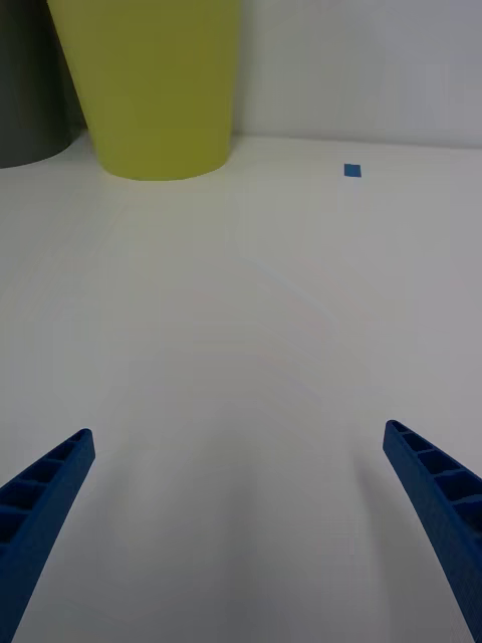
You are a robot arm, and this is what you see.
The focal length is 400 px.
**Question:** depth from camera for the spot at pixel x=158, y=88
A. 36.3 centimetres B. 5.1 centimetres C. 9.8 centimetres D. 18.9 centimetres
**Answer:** A

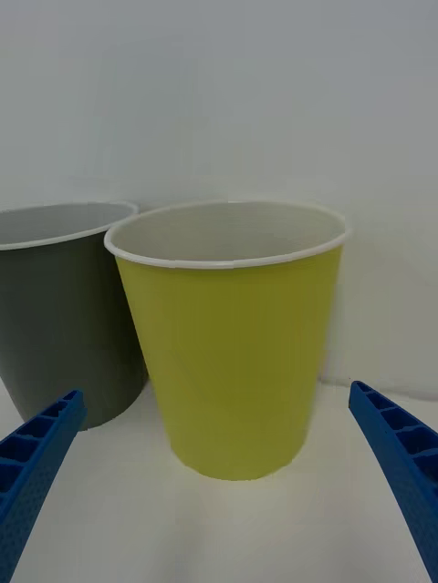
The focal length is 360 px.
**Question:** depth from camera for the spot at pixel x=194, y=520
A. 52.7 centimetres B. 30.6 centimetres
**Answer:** B

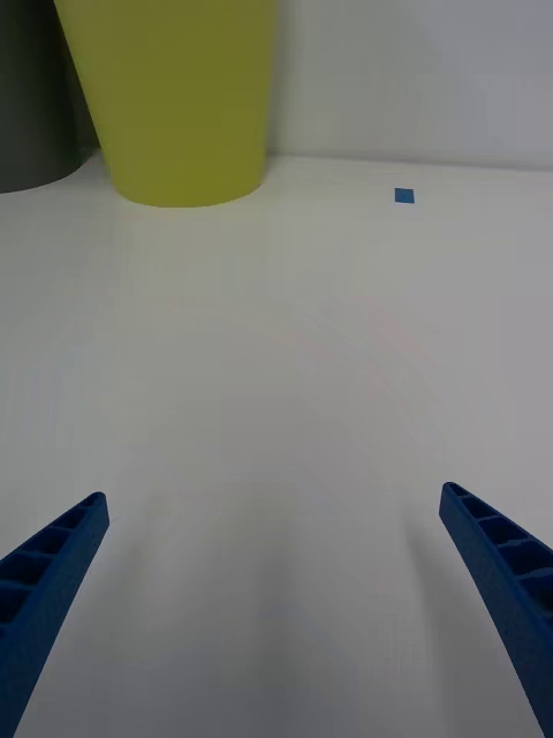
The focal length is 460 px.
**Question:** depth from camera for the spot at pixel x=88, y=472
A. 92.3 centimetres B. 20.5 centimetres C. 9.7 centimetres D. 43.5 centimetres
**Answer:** B

